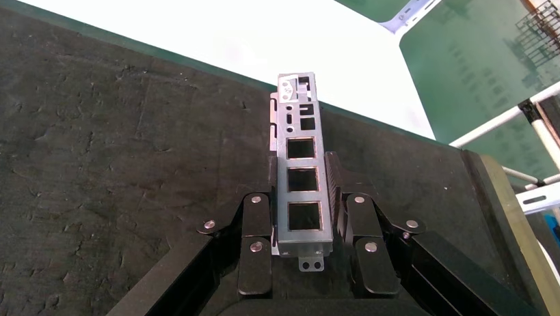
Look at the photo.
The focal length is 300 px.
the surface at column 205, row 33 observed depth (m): 0.36
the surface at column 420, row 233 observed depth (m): 0.10
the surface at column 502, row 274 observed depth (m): 0.25
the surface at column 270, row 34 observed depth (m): 0.43
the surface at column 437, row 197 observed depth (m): 0.26
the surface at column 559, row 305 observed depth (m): 0.24
